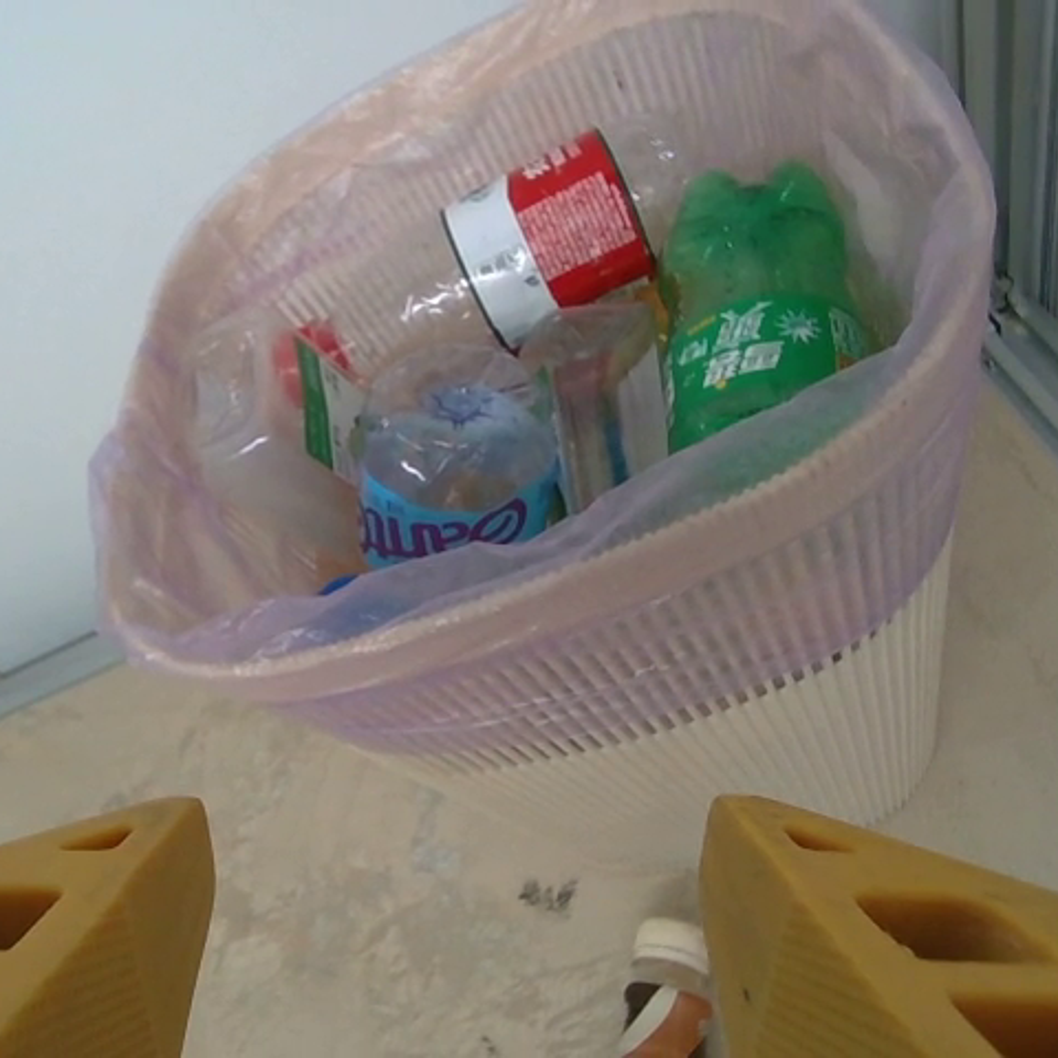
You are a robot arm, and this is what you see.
Prompt: Swinging the camera right or left would put the green bottle at x=768, y=325 closer to the centre of view. Which is it?
Response: right

Prompt: If the green bottle at x=768, y=325 were slid straight up to the top edge of the photo, would it still be in the right half?
Response: yes

